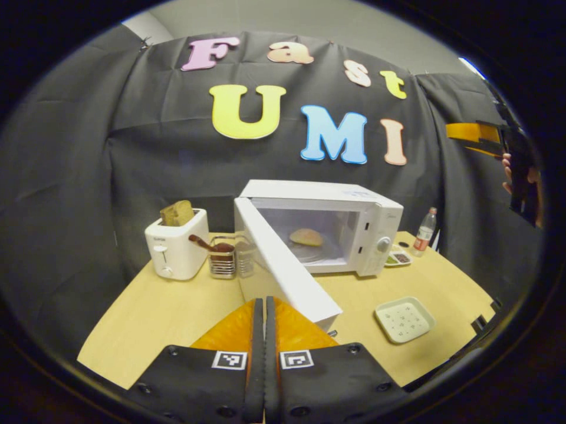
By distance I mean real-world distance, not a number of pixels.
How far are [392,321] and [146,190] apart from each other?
3.407ft

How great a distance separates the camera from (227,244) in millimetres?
518

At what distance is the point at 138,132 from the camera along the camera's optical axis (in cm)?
59.5

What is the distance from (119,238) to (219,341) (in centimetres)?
100.7

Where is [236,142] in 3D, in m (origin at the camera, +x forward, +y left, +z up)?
(0.746, 0.194, 0.342)

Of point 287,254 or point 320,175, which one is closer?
point 287,254

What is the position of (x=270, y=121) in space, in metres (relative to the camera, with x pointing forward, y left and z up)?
(0.761, 0.048, 0.469)

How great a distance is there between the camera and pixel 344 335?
0.313m

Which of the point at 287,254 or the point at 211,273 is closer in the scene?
the point at 287,254

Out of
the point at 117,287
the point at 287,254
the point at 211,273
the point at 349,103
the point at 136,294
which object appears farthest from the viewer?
the point at 349,103

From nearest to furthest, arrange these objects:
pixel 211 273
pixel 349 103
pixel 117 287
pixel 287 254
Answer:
pixel 287 254
pixel 211 273
pixel 117 287
pixel 349 103

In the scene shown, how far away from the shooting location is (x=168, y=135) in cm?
64.8

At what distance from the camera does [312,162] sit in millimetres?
866

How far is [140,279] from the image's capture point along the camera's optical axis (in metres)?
0.409

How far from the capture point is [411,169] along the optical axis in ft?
3.136

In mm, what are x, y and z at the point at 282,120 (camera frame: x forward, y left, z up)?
(781, -8, 483)

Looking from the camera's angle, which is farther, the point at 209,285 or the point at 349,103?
the point at 349,103

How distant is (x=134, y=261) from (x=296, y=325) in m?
1.048

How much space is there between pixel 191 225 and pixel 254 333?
1.484ft

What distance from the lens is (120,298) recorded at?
11.98 inches

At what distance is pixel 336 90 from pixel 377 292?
1052 millimetres

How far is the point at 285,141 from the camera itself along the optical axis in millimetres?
808

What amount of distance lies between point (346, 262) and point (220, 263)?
1.244ft
